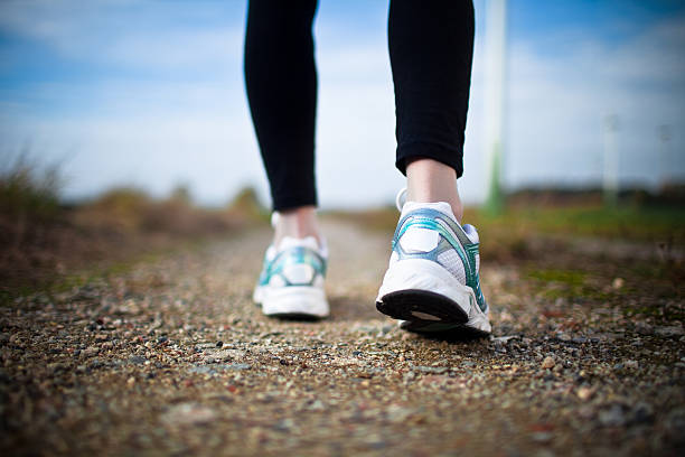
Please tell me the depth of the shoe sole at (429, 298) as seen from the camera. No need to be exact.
Approximately 57 cm
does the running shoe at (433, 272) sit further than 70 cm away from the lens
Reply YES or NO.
NO
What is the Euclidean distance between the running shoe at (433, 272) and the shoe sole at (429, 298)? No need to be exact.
Approximately 3 cm
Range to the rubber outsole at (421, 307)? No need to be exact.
Approximately 59 cm
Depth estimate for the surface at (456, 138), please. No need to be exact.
Approximately 61 cm
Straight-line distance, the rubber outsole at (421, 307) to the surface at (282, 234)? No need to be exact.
Approximately 35 cm
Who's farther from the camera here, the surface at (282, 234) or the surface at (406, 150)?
The surface at (282, 234)
